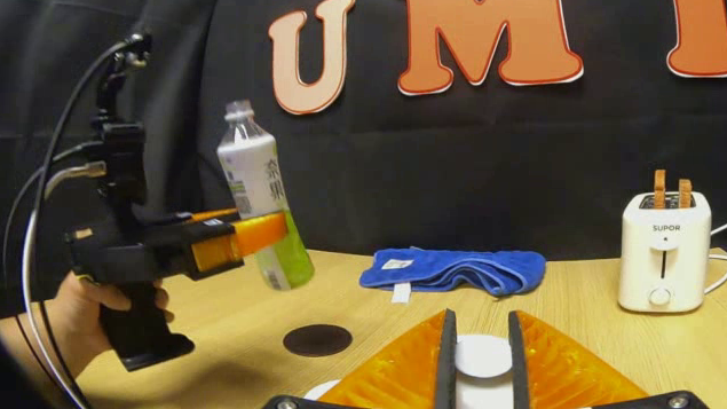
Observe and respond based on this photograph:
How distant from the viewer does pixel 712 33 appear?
0.31m

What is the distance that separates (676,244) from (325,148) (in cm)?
73.1

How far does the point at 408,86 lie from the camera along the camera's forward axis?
690 mm

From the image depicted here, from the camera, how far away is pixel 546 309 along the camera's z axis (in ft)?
1.51

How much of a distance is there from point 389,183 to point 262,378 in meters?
0.52

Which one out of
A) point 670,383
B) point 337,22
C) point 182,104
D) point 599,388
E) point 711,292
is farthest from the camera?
point 182,104

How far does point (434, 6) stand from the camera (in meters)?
0.62

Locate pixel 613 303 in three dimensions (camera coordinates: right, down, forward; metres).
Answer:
(0.336, 0.177, 0.418)

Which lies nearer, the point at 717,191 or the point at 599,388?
the point at 599,388

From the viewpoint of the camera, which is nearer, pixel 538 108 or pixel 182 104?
pixel 538 108

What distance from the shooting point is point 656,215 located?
0.33 meters

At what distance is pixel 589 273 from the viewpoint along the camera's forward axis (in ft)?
1.77

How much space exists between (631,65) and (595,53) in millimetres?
66

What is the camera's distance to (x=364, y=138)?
0.78 m

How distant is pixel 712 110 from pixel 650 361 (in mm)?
451

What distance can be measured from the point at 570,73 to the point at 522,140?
15.9 centimetres

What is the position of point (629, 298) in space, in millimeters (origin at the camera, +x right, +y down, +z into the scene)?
(325, 156, 369)

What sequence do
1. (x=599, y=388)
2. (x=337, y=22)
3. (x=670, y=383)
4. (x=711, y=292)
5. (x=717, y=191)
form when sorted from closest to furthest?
(x=599, y=388) < (x=670, y=383) < (x=711, y=292) < (x=717, y=191) < (x=337, y=22)

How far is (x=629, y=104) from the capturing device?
1.475 ft

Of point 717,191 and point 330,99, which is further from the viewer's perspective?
point 330,99

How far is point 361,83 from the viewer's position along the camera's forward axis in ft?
2.49

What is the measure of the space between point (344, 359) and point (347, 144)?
53.1 cm

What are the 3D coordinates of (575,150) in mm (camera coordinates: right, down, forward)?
(352, -97, 532)
